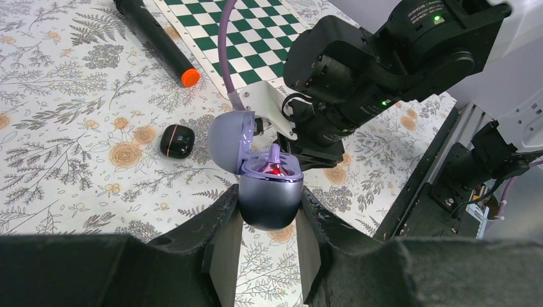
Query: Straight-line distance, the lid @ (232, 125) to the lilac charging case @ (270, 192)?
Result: Around 0.03m, point to point.
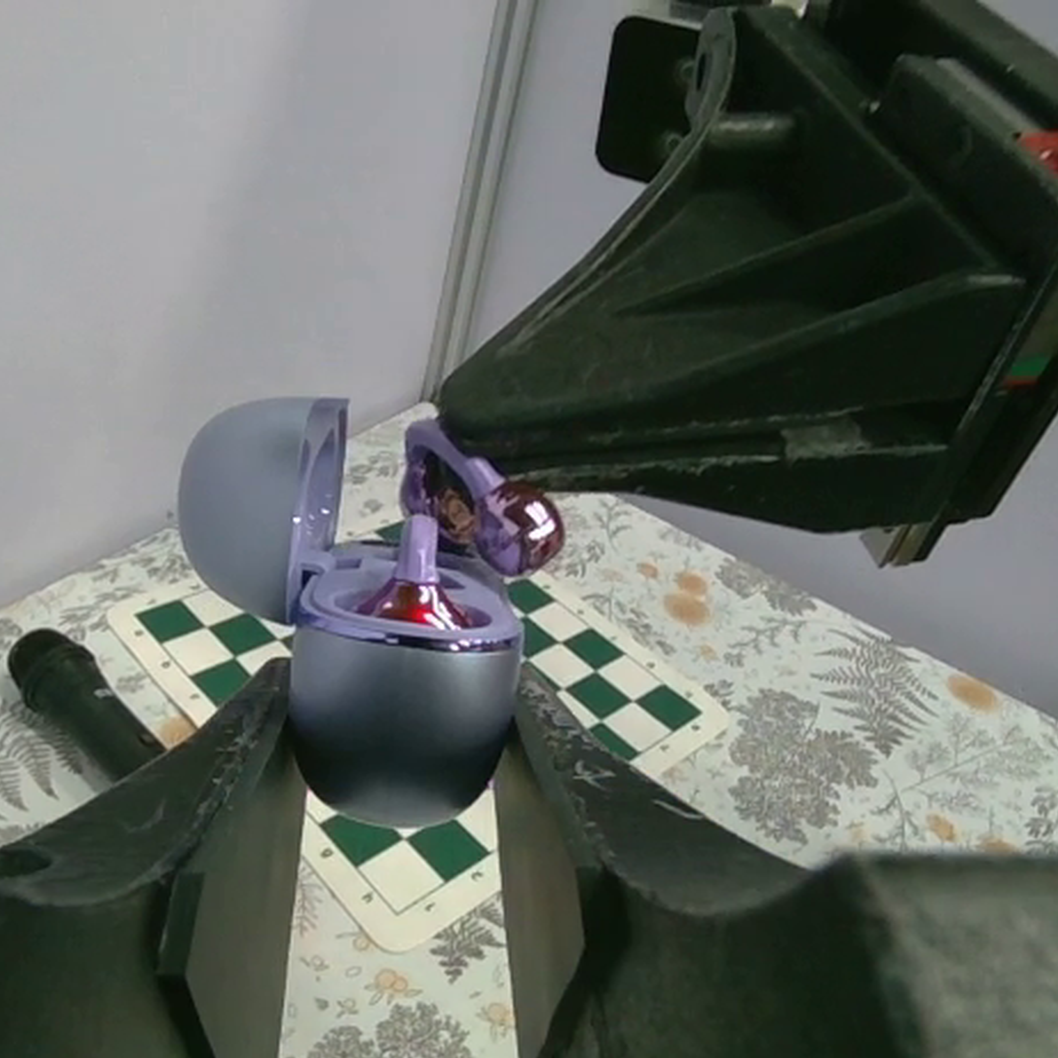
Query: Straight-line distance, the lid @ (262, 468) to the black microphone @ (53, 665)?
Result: Around 0.54m, point to point.
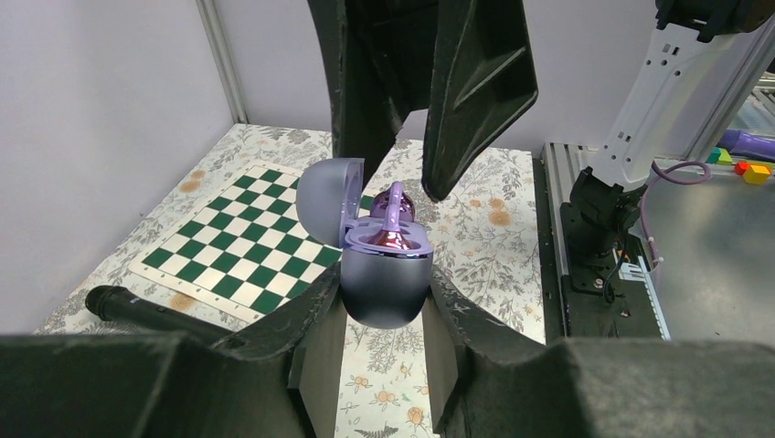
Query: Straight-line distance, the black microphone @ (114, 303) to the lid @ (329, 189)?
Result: Around 0.57m, point to point.
